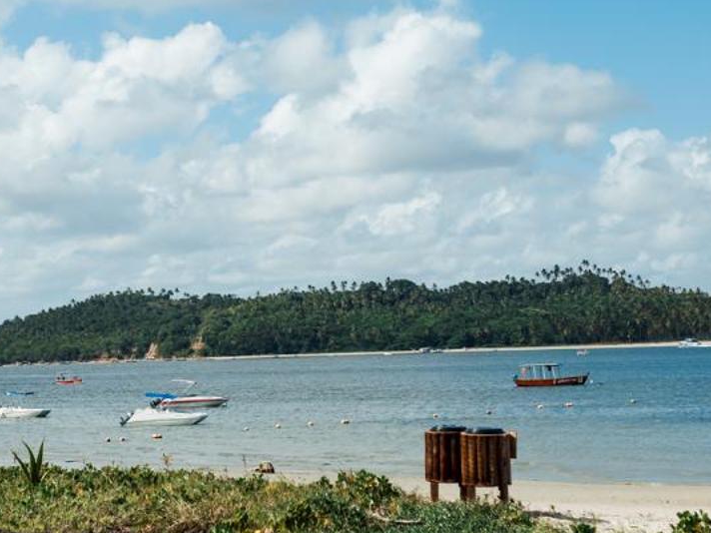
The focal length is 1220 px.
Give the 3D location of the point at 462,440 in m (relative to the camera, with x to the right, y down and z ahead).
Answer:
(1.64, 2.79, 19.92)

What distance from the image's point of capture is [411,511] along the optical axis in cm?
1689

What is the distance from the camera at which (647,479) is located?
36987mm

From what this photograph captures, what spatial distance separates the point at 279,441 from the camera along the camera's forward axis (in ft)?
173

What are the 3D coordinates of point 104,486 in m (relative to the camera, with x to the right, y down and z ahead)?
(-3.91, 3.44, 18.67)

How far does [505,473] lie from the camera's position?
19.9 metres

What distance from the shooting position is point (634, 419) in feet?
214

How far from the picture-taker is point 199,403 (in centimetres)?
7643

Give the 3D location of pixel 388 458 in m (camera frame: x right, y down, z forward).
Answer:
(1.02, 6.64, 42.69)

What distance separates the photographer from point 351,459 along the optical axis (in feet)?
138

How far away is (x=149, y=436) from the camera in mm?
59778

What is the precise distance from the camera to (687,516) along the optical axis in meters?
13.5
